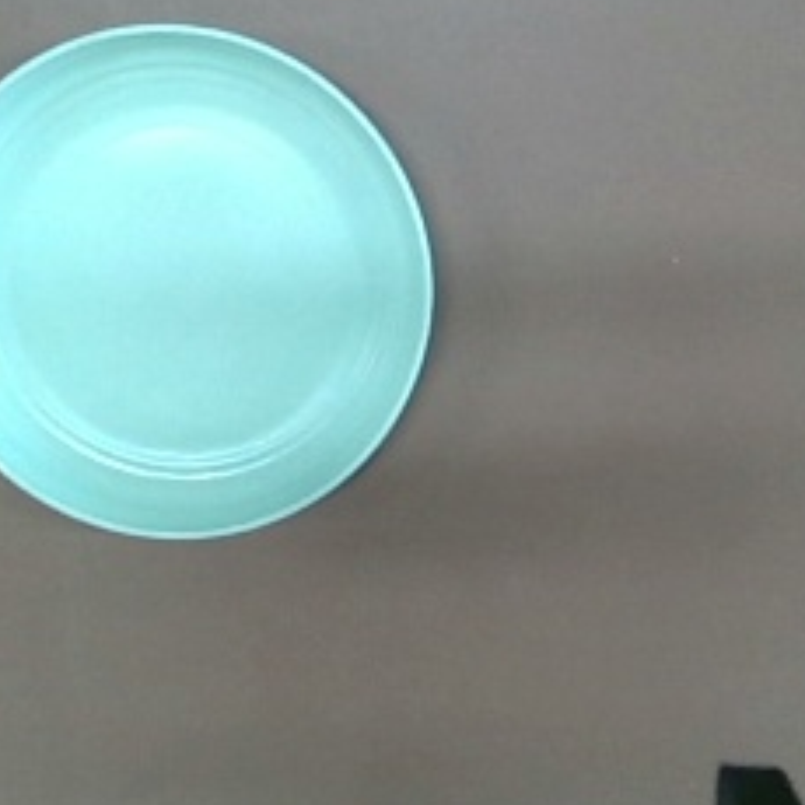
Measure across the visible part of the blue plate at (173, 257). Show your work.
Real size ≈ 19.8 cm
Opposite edges: (171, 26), (171, 537)
Size in the image = 537 - 26 = 511 px
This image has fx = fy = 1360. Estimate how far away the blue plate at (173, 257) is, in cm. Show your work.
Depth = focal length × real size / size in the image = 1360 × 19.8 / 511 = 52.7 cm
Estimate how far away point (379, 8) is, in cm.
51.7
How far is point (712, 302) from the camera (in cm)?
53.6
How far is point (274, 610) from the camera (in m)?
0.563
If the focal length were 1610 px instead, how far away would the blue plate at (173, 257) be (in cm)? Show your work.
Depth = focal length × real size / size in the image = 1610 × 19.8 / 511 = 62.4 cm
